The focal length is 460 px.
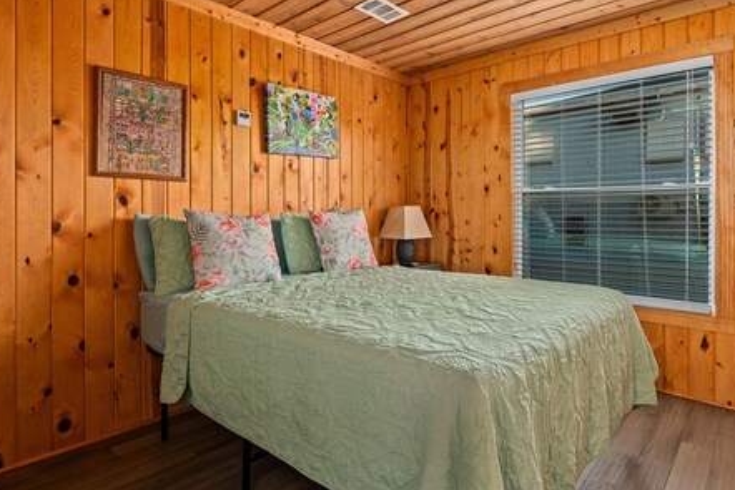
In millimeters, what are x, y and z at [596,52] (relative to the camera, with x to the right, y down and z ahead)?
(1580, -1331, 2969)

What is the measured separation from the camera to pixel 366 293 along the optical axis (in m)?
2.19

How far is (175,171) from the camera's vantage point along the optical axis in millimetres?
2697

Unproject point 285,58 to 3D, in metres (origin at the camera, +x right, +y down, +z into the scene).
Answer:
(-0.57, -1.32, 3.21)

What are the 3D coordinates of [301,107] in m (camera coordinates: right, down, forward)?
(-0.46, -1.00, 3.27)

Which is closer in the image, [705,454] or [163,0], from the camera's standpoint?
[705,454]

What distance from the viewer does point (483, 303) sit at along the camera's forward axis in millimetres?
1924

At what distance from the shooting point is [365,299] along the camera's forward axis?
79.9 inches

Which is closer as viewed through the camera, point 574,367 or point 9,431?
point 574,367

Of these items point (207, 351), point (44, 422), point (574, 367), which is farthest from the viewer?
point (44, 422)

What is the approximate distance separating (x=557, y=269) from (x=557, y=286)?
1180 millimetres

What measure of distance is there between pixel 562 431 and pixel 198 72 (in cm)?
265

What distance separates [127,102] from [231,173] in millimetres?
703

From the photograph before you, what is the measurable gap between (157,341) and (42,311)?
530 millimetres

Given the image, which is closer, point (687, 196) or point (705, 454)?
point (705, 454)

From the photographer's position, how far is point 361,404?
1.35 metres

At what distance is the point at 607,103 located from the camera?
298cm

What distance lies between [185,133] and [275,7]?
965 mm

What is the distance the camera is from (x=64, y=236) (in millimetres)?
2376

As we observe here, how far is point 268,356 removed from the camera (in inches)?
66.1

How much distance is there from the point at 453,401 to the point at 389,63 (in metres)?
3.34

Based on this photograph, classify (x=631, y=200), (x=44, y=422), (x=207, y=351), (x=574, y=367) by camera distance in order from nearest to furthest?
(x=574, y=367) < (x=207, y=351) < (x=44, y=422) < (x=631, y=200)

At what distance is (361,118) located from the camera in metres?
3.77
